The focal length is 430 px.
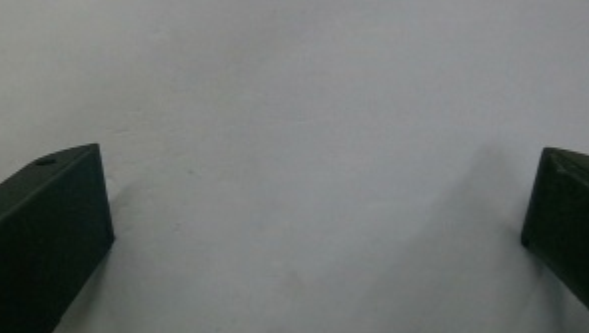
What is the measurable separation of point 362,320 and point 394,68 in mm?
66

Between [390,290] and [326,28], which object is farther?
[326,28]

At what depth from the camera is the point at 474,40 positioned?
0.405 feet

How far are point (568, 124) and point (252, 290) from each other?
0.090 m

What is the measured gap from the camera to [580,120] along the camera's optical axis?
11.3cm

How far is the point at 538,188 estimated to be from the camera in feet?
0.267

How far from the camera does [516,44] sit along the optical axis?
0.123 meters

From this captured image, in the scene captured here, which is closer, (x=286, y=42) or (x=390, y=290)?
(x=390, y=290)

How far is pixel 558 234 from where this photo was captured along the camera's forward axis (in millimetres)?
78

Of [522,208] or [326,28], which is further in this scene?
[326,28]

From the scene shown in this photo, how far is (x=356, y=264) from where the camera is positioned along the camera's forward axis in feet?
0.311

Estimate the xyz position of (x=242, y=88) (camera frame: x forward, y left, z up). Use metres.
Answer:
(0.114, 0.014, 0.020)

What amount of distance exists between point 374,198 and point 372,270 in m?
0.017

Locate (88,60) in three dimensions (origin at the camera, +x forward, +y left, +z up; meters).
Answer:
(0.116, 0.055, 0.028)

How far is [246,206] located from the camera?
0.327 feet

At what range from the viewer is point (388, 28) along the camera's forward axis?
124 millimetres

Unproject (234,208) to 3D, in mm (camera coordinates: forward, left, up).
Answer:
(100, 14, -10)

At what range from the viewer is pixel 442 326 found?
90mm
